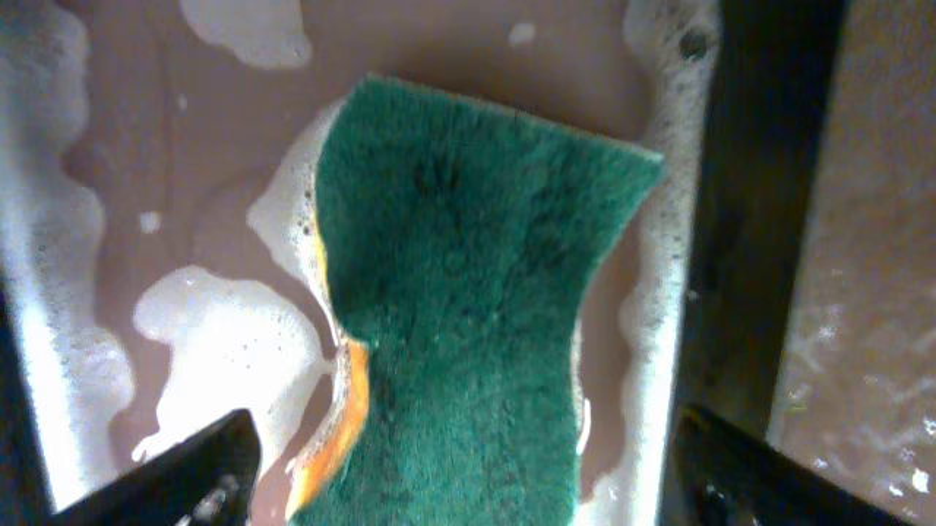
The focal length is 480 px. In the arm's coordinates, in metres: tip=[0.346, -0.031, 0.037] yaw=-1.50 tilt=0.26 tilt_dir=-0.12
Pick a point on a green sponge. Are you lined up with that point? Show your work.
Green sponge: pixel (478, 199)
Going straight down, the gripper lands at: (460, 359)
Offset right in the picture ≈ 0.003 m
Offset up in the picture ≈ 0.046 m
Picture right, in the arm's axes = (cos(yaw), sin(yaw)) = (cos(-1.50), sin(-1.50)) = (0.071, -0.997)
Picture up, in the arm's axes = (-sin(yaw), cos(yaw)) = (0.997, 0.071)
Move = offset right × picture right + offset up × picture up = 0.003 × (0.071, -0.997) + 0.046 × (0.997, 0.071) = (0.046, 0.000) m
Goal = tip + move = (0.346, -0.031) + (0.046, 0.000) = (0.392, -0.031) m
Distance to move = √(0.046² + 0.000²) = 0.046 m
Lined up (within 0.02 m)? 0.046 ≥ 0.02, so no
